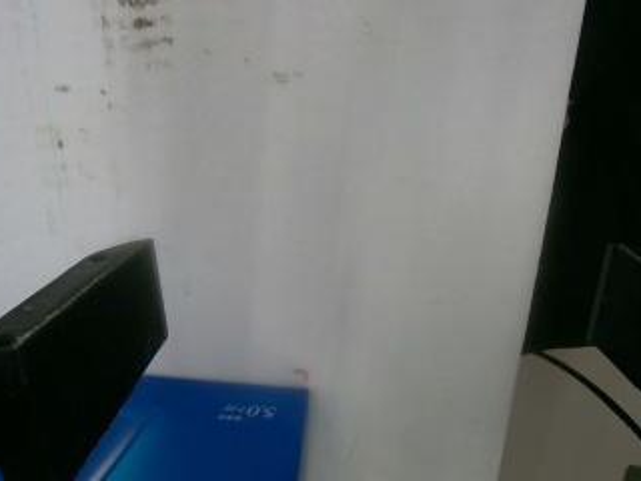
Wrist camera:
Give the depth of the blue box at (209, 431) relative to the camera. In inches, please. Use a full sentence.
In camera coordinates, the blue box at (209, 431) has a depth of 9.8 inches.
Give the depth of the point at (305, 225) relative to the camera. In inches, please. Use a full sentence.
In camera coordinates, the point at (305, 225) has a depth of 10.5 inches.
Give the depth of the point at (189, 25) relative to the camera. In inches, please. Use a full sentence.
In camera coordinates, the point at (189, 25) has a depth of 9.4 inches.
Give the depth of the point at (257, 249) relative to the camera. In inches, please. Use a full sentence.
In camera coordinates, the point at (257, 249) has a depth of 10.7 inches.
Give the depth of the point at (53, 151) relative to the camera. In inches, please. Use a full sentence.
In camera coordinates, the point at (53, 151) has a depth of 10.3 inches.
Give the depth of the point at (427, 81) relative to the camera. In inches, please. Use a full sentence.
In camera coordinates, the point at (427, 81) has a depth of 9.5 inches.
